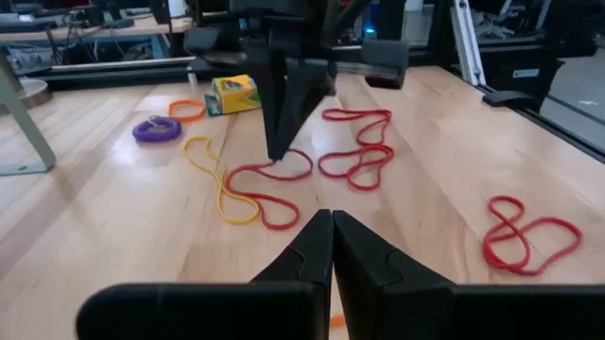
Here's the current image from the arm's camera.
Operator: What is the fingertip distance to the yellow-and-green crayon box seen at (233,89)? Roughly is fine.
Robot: 317 mm.
